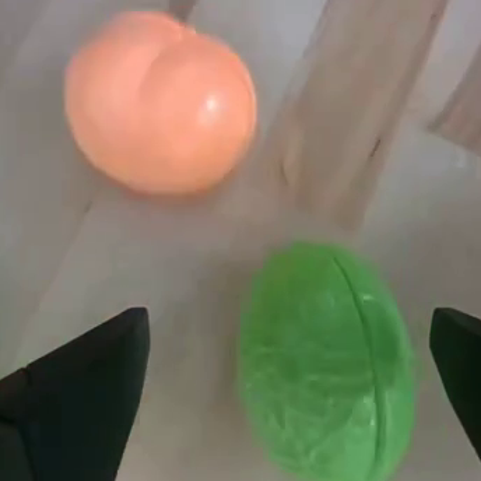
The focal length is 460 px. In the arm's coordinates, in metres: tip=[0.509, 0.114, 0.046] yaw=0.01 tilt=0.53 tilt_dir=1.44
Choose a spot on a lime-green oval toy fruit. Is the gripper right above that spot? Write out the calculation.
Lime-green oval toy fruit: at (326, 367)
Going straight down, the gripper lands at: (298, 330)
Offset right in the picture: about 0.007 m
Offset up in the picture: about -0.009 m
Picture right, in the arm's axes = (cos(yaw), sin(yaw)) = (cos(0.01), sin(0.01)) = (1.000, 0.010)
Picture up, in the arm's axes = (-sin(yaw), cos(yaw)) = (-0.010, 1.000)
Move = offset right * picture right + offset up * picture up = 0.007 * (1.000, 0.010) + (-0.009) * (-0.010, 1.000) = (0.007, -0.009) m
Target = tip + move = (0.509, 0.114) + (0.007, -0.009) = (0.516, 0.105) m
Length of the move = sqrt(0.007^2 + (-0.009)^2) = 0.011 m
Lined up (within 0.02 m)? 0.011 < 0.02, so yes
